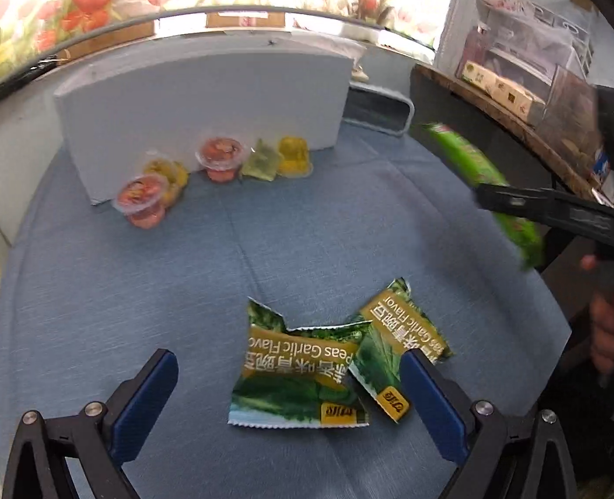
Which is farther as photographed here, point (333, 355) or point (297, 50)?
point (297, 50)

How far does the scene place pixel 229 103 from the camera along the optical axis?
211mm

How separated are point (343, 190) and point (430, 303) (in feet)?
0.441

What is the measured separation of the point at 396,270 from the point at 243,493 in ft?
0.611

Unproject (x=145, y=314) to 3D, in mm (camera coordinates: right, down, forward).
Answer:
(-102, 40, 145)

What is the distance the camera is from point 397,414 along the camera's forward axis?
0.124m

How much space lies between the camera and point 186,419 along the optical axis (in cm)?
11.1

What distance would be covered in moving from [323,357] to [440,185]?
29.0 centimetres

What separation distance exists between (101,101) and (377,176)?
28.4 cm

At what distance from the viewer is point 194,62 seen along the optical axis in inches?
6.48

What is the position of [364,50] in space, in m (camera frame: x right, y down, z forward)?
(0.105, -0.349, 0.369)

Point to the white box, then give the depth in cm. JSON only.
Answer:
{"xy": [204, 97], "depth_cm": 19.4}

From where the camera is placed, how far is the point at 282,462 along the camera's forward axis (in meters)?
0.106

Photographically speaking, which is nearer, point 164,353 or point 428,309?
point 164,353

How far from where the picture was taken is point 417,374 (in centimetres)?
8.9

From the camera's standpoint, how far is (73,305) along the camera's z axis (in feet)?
0.441

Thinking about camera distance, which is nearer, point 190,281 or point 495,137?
point 190,281

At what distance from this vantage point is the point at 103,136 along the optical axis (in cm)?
16.3
